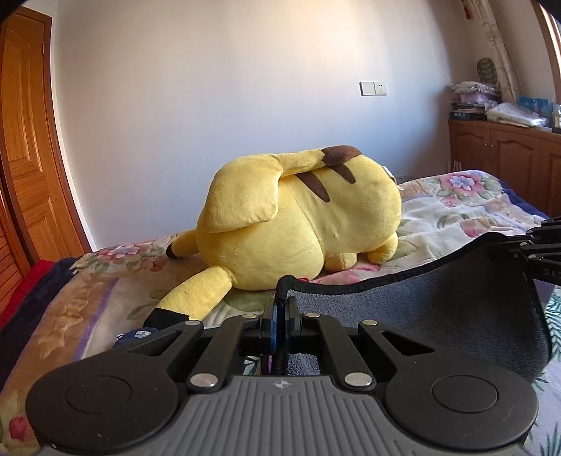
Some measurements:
The spot at pixel x=117, y=221 is how far from the camera?
around 1.38 m
is the spot at pixel x=85, y=98 behind the spot at pixel x=136, y=324 depth-wise
True or false?
true
How far from the spot at pixel x=136, y=324 is the spot at pixel x=337, y=130?
around 1.37 m
How far does the camera sit from the spot at pixel x=379, y=104?
around 1.32 m
So how far away from us is the spot at pixel x=337, y=130 in this picture?
around 1.36 m
Looking at this photo, what's the depth of the spot at pixel x=333, y=87?
around 1.25 m
The spot at pixel x=264, y=27: less than 0.8 m from camera? True or false?
false
